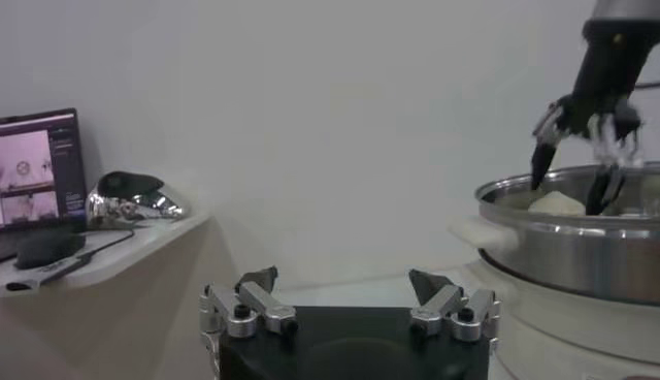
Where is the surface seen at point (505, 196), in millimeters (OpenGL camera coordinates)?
(254, -8, -492)

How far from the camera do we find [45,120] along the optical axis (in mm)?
719

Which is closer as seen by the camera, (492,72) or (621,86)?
(621,86)

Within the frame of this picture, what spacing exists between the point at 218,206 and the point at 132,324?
0.369m

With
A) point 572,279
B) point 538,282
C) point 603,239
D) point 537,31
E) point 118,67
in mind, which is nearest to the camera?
point 603,239

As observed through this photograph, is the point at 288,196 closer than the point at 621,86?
No

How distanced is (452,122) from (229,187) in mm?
487

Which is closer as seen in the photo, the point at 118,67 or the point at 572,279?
the point at 572,279

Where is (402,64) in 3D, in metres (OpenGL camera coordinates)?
(0.142, 0.253, -0.677)

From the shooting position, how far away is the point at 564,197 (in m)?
0.462

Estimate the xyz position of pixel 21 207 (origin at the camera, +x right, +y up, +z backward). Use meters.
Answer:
(-0.667, -0.033, -0.722)

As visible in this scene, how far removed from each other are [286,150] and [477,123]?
396 mm

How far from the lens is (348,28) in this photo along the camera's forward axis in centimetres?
67.4

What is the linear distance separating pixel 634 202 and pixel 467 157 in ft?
0.927

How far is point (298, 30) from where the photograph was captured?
2.230 ft

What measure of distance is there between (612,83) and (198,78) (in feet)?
2.238

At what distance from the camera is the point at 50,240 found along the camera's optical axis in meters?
0.491

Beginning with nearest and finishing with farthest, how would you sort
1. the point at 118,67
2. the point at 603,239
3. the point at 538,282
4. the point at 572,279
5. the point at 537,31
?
the point at 603,239
the point at 572,279
the point at 538,282
the point at 537,31
the point at 118,67

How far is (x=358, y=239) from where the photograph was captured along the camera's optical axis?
73.6cm

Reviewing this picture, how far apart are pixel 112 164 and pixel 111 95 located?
14.9cm

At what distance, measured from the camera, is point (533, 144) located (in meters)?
0.682

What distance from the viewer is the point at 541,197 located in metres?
0.488

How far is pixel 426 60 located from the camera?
0.673m
